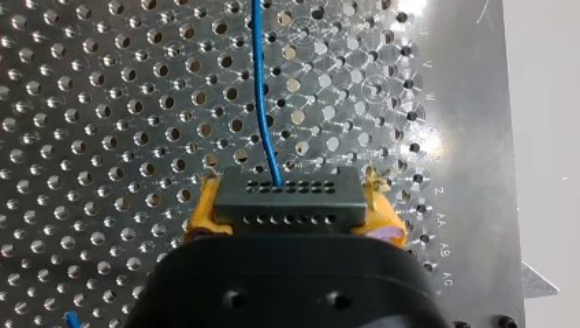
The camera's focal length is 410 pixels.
### What's the depth to pixel column 316, row 18? Report lengths in inches.
approximately 9.9 inches

### What's the depth to the dark multi-hole connector at column 287, row 196? Report lengths in inches.
approximately 4.6 inches

### What's the depth to pixel column 446, row 171? Report lengths in inches.
approximately 10.4 inches

